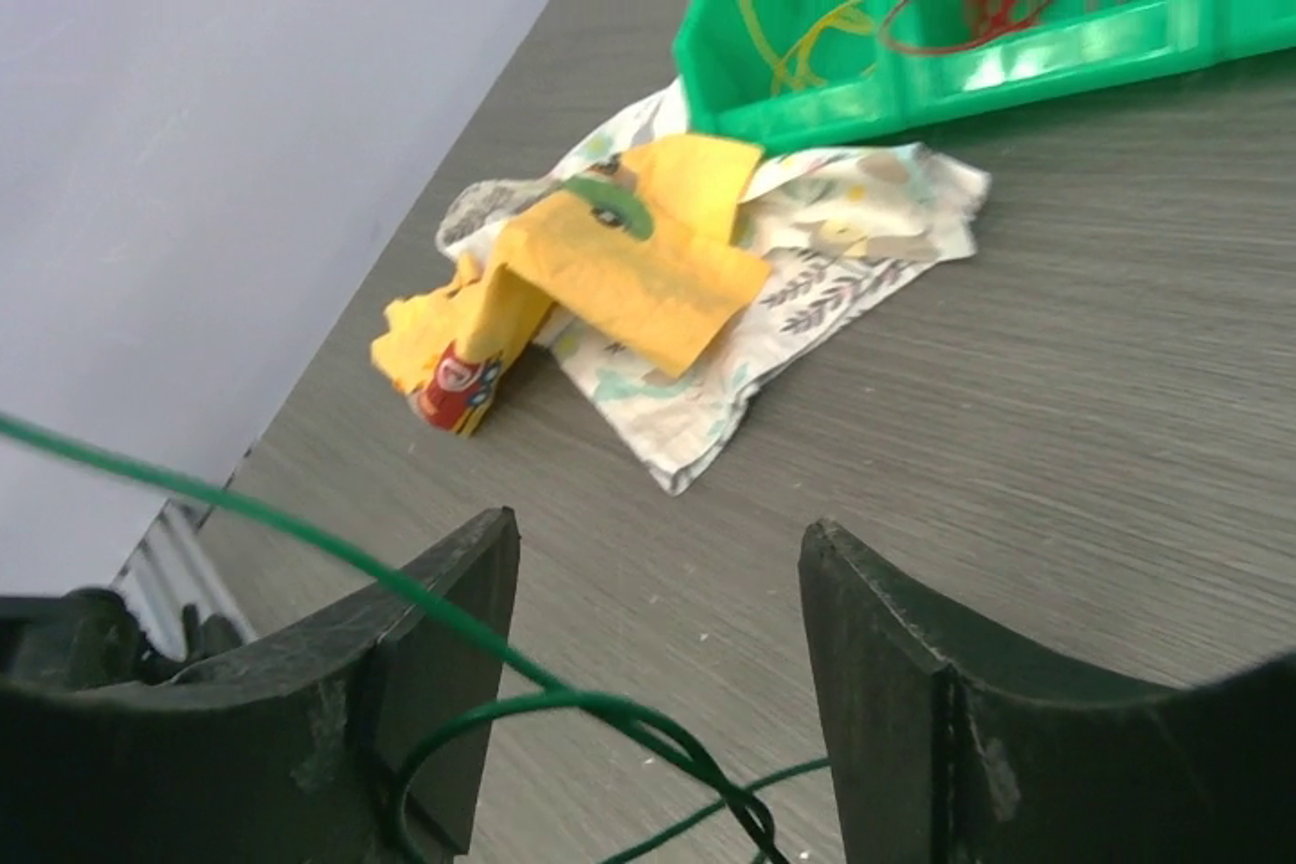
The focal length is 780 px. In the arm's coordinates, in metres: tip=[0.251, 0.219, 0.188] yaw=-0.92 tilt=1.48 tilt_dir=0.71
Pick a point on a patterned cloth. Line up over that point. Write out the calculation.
Patterned cloth: at (857, 215)
Spot straight below the gripper: (934, 725)
Gap right in the picture ≈ 0.016 m (measured in the arm's xy plane; from this camera angle, the point appears left of the landing spot)
Gap up in the picture ≈ 0.233 m
Picture right, in the arm's axes = (cos(yaw), sin(yaw)) = (cos(-0.92), sin(-0.92)) = (0.606, -0.796)
Picture up, in the arm's axes = (-sin(yaw), cos(yaw)) = (0.796, 0.606)
Move = gap right × picture right + gap up × picture up = 0.016 × (0.606, -0.796) + 0.233 × (0.796, 0.606) = (0.195, 0.128) m
Target = tip + move = (0.251, 0.219) + (0.195, 0.128) = (0.446, 0.347) m
Distance to move = √(0.195² + 0.128²) = 0.233 m
Lined up before the move (within 0.02 m)? 0.233 ≥ 0.02, so no
